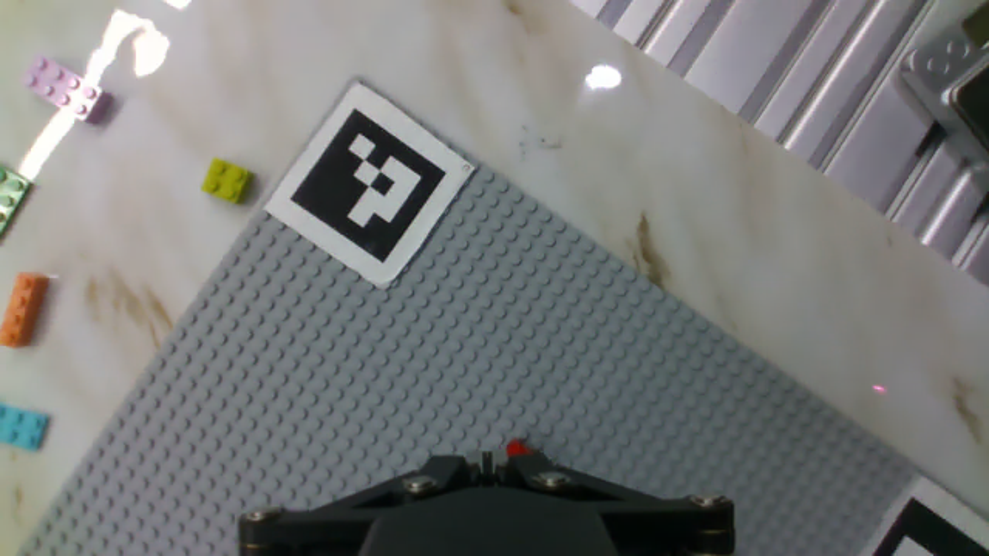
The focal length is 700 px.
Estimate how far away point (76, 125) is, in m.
0.309
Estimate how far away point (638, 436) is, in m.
0.319
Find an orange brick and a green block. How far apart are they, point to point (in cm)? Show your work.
Orange brick: at (33, 283), depth ~ 30.1 cm
Green block: at (227, 178), depth ~ 30.4 cm
Offset across the image ~ 9.4 cm
Depth offset = 30.4 - 30.1 = 0.3 cm
Total distance = sqrt(offset across the image**2 + depth offset**2) = sqrt(9.4**2 + 0.3**2) = 9.4 cm
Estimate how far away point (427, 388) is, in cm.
31.4
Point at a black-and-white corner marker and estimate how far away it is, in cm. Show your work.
Position in the image: (376, 176)
Edge pixels: (326, 248), (414, 122)
Span in pixels = sqrt((414 - 326)**2 + (248 - 122)**2) = 154 px
Actual span ~ 6.9 cm
Depth = focal length * actual span / span in pixels = 700 * 6.9 / 154 = 31.4 cm
